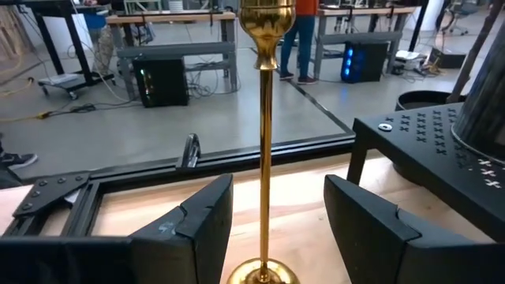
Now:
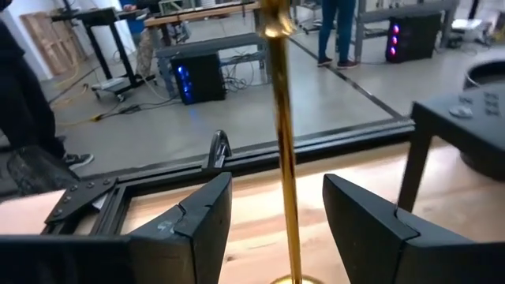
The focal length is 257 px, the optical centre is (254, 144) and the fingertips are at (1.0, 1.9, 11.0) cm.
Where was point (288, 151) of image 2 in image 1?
[267, 153]
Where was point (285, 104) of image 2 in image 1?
[267, 115]
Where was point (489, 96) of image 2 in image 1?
[404, 117]
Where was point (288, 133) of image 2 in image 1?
[268, 139]
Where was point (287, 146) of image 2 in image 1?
[267, 149]
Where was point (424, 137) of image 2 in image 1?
[361, 146]
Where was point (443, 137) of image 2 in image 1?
[377, 148]
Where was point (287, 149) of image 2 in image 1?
[267, 152]
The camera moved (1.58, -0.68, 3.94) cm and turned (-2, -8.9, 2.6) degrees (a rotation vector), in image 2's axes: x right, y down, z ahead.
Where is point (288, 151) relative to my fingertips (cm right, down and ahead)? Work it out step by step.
Same point in image 1: (267, 153)
Lens distortion: small
Corrected for the turn = (267, 153) rotated by (2, 8.9, -2.6) degrees = (308, 143)
Parallax in x = 308 - 288 = 20 px
Pixels from centre = 308 - 254 = 54 px
Depth = (focal length * move right - pixels from centre * move ahead) / parallax = (257 * 1.58 - 54 * 3.94) / 20 = (406.06 - 212.76) / 20 = 193.3 / 20 = 9.7 cm
Right of the camera = (x - centre x) * depth / focal length = (288 - 254) * 9.7 / 257 = 1.3 cm
Down from the camera = (y - centre y) * depth / focal length = (151 - 144) * 9.7 / 257 = 0.3 cm
Offset = (right, down, depth) - fingertips = (1.3, 0.3, 9.7) - (1.0, 1.9, 11.0) = (0.3, -1.6, -1.3) cm
Between the fingers? no
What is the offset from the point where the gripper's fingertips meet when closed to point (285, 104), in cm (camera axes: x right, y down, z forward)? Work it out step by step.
Same point in image 1: (267, 115)
Lens distortion: small
Corrected for the turn = (267, 115) rotated by (2, 8.9, -2.6) degrees = (306, 104)
Parallax in x = 306 - 285 = 21 px
Pixels from centre = 306 - 254 = 52 px
Depth = (focal length * move right - pixels from centre * move ahead) / parallax = (257 * 1.58 - 52 * 3.94) / 21 = (406.06 - 204.88) / 21 = 201.18 / 21 = 9.6 cm
Right of the camera = (x - centre x) * depth / focal length = (285 - 254) * 9.6 / 257 = 1.2 cm
Down from the camera = (y - centre y) * depth / focal length = (104 - 144) * 9.6 / 257 = -1.5 cm
Offset = (right, down, depth) - fingertips = (1.2, -1.5, 9.6) - (1.0, 1.9, 11.0) = (0.2, -3.4, -1.4) cm
Between the fingers? no
